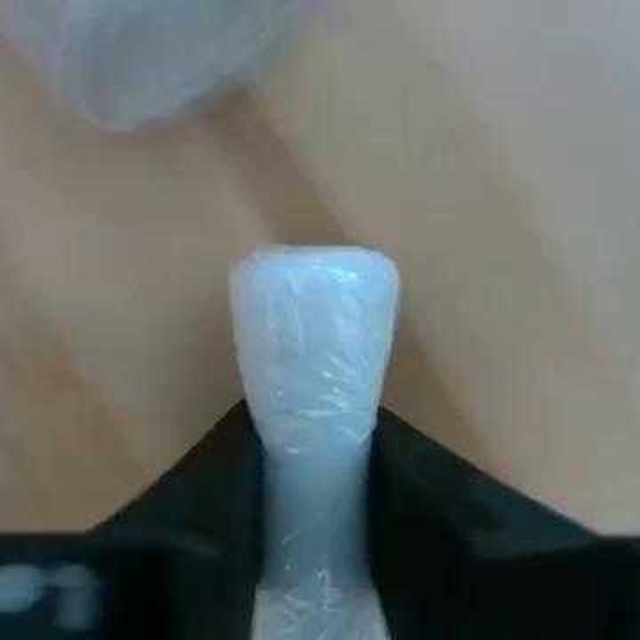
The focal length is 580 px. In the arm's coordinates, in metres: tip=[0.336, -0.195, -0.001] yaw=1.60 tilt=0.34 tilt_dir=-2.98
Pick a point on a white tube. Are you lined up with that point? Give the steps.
White tube: pixel (313, 340)
Going straight down, the gripper lands at: (313, 425)
Error right in the picture ≈ -0.001 m
Error up in the picture ≈ 0.017 m
Picture right, in the arm's axes = (cos(yaw), sin(yaw)) = (cos(1.60), sin(1.60)) = (-0.029, 1.000)
Picture up, in the arm's axes = (-sin(yaw), cos(yaw)) = (-1.000, -0.029)
Move = error right · picture right + error up · picture up = -0.001 · (-0.029, 1.000) + 0.017 · (-1.000, -0.029) = (-0.017, -0.001) m
Goal = tip + move = (0.336, -0.195) + (-0.017, -0.001) = (0.319, -0.196) m
Length of the move = √((-0.017)² + (-0.001)²) = 0.017 m
Lined up (within 0.02 m)? 0.017 < 0.02, so yes
